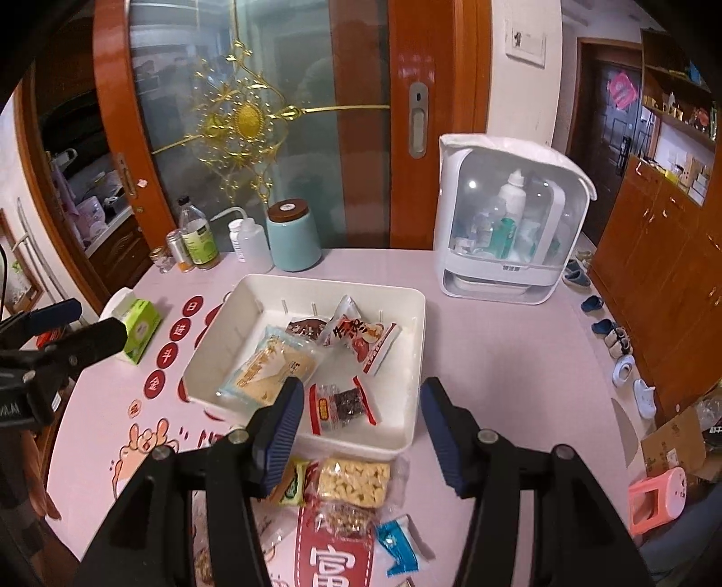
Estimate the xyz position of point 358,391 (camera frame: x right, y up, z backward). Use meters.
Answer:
(-0.005, -0.111, -0.371)

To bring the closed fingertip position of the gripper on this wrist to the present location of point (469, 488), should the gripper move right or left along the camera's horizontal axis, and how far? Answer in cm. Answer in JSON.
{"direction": "right", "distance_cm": 2.9}

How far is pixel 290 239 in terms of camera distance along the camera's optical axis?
21.01 inches

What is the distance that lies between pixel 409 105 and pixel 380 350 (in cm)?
45.8

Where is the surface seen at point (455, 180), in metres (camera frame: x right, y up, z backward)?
(0.136, 0.190, -0.355)

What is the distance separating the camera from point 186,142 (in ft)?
1.560

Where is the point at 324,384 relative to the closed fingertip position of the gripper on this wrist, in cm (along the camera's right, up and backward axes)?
(-5.7, -7.1, -26.4)

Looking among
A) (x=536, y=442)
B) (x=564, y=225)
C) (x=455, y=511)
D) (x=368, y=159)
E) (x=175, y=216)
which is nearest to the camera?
(x=455, y=511)

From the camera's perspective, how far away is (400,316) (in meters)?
0.450

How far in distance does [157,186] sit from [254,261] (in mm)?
380

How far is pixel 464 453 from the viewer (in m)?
0.070

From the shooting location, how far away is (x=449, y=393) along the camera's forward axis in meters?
0.387

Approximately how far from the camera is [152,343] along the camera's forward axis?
467mm

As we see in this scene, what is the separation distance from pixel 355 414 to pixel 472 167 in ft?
1.292

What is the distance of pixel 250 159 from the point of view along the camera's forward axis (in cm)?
51.9

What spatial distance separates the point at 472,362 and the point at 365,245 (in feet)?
1.342

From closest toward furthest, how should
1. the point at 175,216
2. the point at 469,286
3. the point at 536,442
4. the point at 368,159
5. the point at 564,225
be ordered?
the point at 536,442
the point at 564,225
the point at 469,286
the point at 368,159
the point at 175,216

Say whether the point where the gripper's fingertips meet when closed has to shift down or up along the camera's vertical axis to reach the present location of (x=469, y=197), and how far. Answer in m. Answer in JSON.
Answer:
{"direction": "up", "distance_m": 0.212}

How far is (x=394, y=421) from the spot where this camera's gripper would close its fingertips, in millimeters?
259

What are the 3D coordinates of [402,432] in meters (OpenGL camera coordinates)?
(0.055, -0.163, -0.342)

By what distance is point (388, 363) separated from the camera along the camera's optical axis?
0.429 metres

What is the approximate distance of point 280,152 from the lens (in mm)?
512

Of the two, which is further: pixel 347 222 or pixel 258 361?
pixel 347 222

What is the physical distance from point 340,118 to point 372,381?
505 mm

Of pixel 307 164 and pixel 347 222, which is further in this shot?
pixel 347 222

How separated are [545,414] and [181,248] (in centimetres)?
85.1

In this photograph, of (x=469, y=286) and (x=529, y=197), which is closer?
(x=529, y=197)
